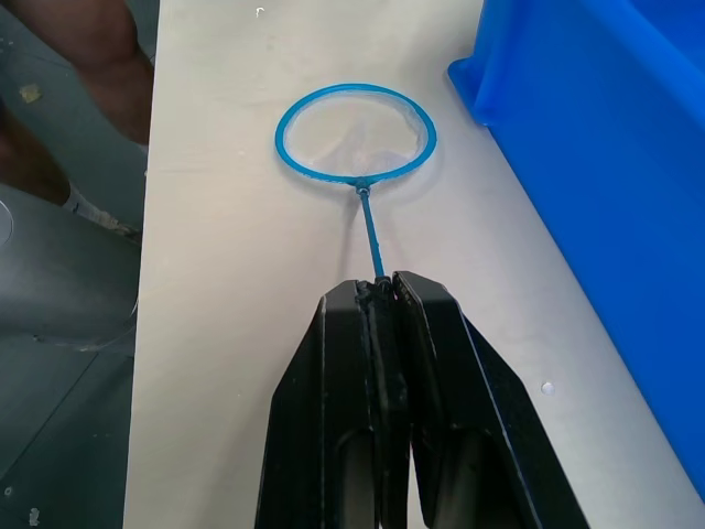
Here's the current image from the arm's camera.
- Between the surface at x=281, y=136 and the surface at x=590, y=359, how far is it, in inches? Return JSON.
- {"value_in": 6.1}
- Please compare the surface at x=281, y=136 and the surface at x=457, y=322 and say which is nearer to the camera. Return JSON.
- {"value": "surface at x=457, y=322"}
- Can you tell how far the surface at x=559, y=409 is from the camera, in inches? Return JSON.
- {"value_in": 5.7}
